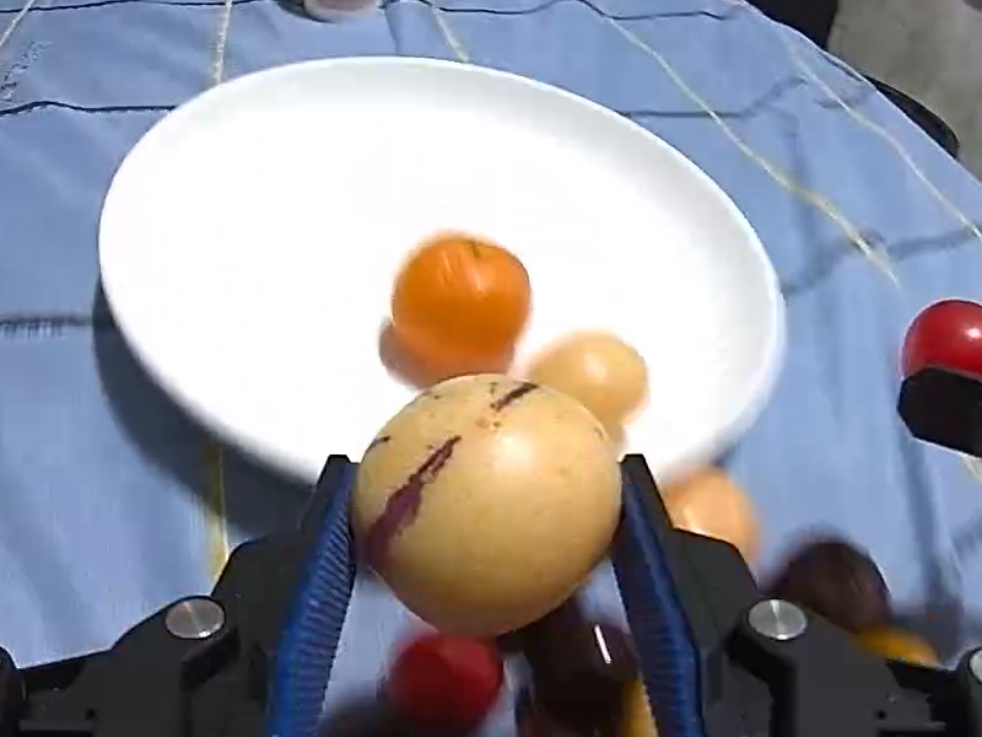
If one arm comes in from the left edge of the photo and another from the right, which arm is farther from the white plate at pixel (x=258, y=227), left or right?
Right.

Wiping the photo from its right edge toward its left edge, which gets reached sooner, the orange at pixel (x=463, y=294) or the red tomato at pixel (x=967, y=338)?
The red tomato.

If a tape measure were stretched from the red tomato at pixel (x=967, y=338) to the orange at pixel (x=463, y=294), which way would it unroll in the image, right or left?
Left.

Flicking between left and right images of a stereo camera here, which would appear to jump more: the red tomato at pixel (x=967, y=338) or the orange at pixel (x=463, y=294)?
The red tomato.

